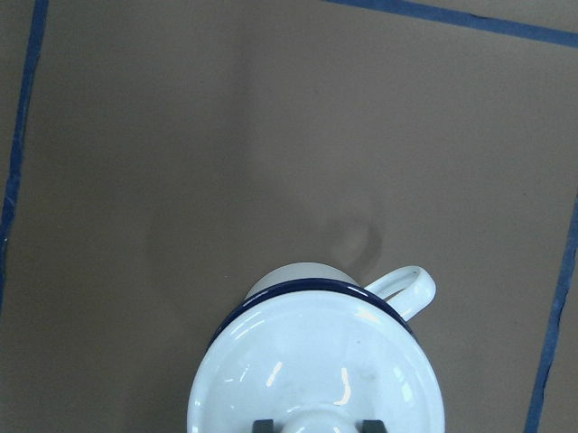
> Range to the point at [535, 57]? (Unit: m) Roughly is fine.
Maybe 0.29m.
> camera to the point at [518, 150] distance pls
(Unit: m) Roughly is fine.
0.29m, roughly.
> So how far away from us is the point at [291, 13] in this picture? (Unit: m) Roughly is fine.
Somewhere near 0.29m.
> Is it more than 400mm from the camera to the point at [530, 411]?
no
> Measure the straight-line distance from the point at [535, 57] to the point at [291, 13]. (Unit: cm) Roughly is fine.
About 17cm, straight-line.
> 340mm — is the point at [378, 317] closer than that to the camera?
yes
